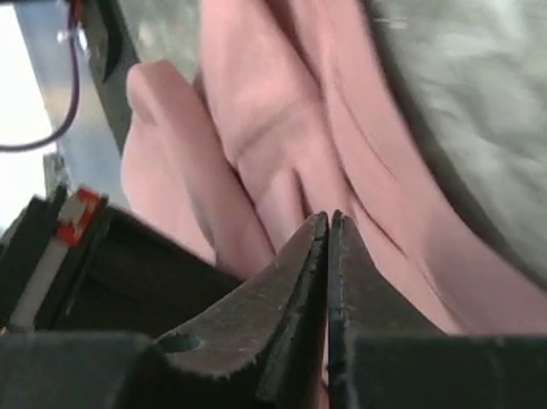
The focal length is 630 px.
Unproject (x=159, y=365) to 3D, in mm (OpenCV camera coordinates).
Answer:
(-6, 9, 37)

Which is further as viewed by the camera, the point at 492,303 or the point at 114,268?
the point at 114,268

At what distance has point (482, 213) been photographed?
0.158 meters

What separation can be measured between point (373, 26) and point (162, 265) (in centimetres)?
11.4

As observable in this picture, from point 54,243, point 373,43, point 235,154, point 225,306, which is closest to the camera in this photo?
point 225,306

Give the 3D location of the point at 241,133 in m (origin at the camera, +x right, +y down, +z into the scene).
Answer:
(-0.012, -0.029, 0.254)

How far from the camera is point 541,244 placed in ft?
0.467

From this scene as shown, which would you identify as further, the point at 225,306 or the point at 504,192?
the point at 504,192

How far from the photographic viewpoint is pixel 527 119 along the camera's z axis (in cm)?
13.5

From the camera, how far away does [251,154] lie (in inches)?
10.04

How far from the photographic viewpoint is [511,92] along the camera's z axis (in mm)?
138

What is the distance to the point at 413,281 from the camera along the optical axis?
0.188m

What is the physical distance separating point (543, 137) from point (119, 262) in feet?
0.488

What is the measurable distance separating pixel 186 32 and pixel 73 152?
492 millimetres

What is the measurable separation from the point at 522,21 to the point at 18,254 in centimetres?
16.2

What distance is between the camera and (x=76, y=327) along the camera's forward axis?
0.213 meters

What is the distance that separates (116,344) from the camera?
0.036 metres

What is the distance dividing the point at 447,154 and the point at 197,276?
112mm

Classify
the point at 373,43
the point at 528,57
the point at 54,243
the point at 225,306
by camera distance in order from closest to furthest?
the point at 225,306 → the point at 528,57 → the point at 373,43 → the point at 54,243

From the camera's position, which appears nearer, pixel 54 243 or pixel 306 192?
pixel 54 243

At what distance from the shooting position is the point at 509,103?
0.139 meters

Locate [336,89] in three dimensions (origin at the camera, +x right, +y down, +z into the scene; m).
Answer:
(0.020, -0.036, 0.195)

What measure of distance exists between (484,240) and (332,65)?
0.239 feet
